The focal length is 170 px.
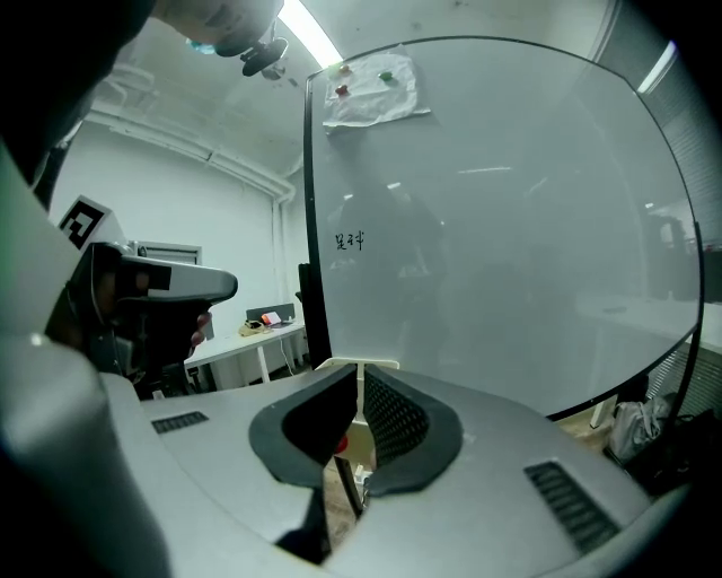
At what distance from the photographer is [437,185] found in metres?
0.212

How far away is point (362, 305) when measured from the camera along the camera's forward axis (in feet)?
0.843

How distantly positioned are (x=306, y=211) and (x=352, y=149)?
5.43 inches

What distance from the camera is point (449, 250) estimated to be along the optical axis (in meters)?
0.213

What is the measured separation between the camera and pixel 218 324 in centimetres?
161.7

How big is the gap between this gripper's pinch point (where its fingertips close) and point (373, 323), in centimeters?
14.8

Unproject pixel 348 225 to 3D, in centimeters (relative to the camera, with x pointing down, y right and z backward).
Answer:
(-9.5, -2.1, -26.0)

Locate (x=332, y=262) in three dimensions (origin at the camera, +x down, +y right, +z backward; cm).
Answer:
(-3.7, -4.7, -27.1)

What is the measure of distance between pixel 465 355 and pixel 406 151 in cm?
31.7

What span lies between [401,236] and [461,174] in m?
0.131

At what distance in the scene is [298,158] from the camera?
2.306m

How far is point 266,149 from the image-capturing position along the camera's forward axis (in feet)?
7.110

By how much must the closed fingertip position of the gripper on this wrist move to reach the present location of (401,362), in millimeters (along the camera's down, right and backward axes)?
(64, 67, -134)

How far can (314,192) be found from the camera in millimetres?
279

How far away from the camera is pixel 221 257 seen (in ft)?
5.784

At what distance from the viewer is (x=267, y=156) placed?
226.7 centimetres

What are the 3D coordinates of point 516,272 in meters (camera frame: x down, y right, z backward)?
(-0.017, 0.209, -0.183)

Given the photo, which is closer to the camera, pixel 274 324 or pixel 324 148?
pixel 324 148

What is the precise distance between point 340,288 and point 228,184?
110.34 inches

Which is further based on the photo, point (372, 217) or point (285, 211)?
point (285, 211)

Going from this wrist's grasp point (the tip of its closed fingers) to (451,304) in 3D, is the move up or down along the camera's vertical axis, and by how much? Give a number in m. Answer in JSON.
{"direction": "up", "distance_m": 0.028}

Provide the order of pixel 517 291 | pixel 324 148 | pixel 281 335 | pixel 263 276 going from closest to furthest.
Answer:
pixel 517 291, pixel 324 148, pixel 281 335, pixel 263 276

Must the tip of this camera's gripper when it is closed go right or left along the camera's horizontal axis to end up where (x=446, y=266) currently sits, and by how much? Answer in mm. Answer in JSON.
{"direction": "right", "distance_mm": 122}

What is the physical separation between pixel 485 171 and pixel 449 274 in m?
0.166

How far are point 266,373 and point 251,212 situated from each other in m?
2.200

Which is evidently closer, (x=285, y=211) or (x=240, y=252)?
(x=240, y=252)

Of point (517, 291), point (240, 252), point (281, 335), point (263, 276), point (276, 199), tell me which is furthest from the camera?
point (276, 199)
